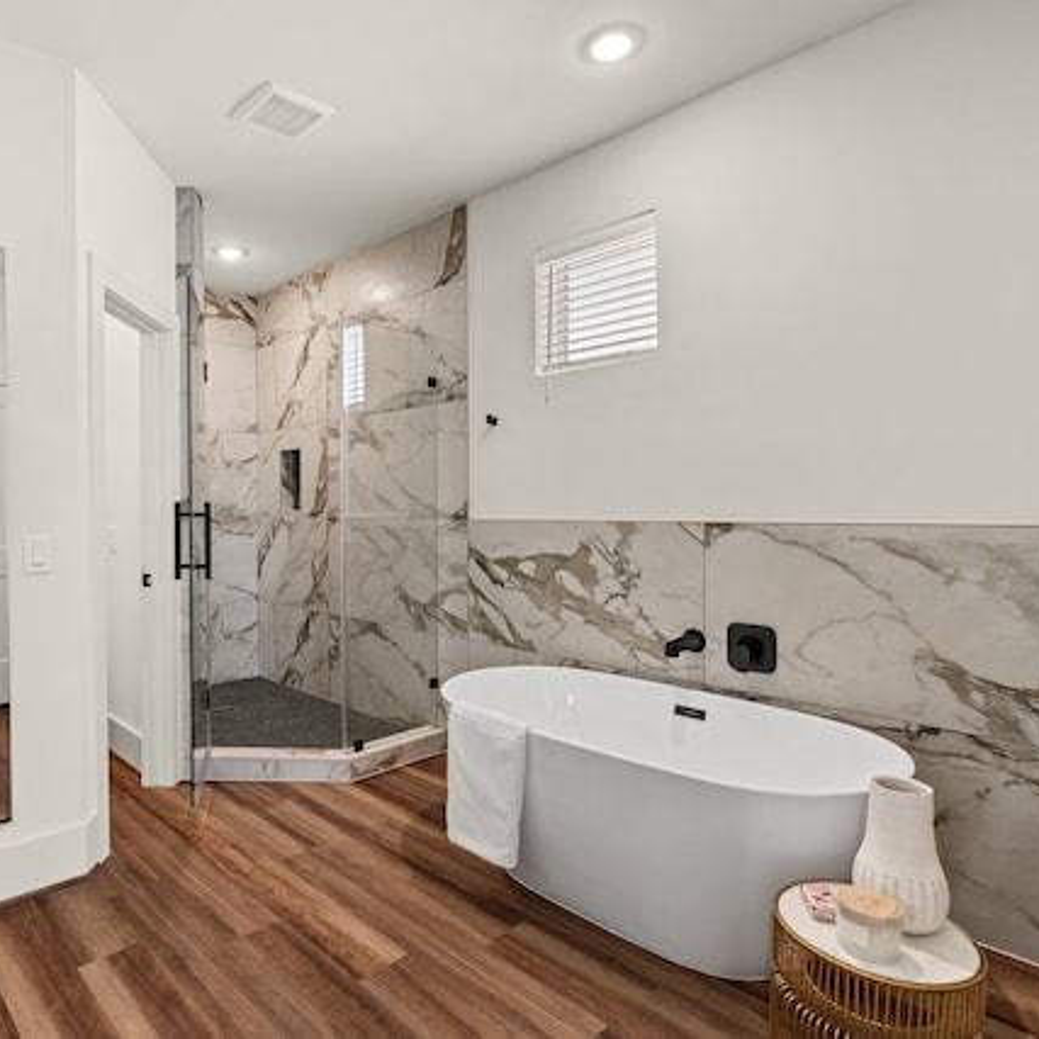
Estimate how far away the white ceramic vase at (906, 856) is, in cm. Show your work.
Endpoints: (907, 777), (906, 934)
Actual span ~ 34.9 cm
Span in the image = sqrt((907 - 906)**2 + (934 - 777)**2) = 157 px
Focal length ~ 760 px
Depth = focal length * actual span / span in the image = 760 * 34.9 / 157 = 168.9 cm
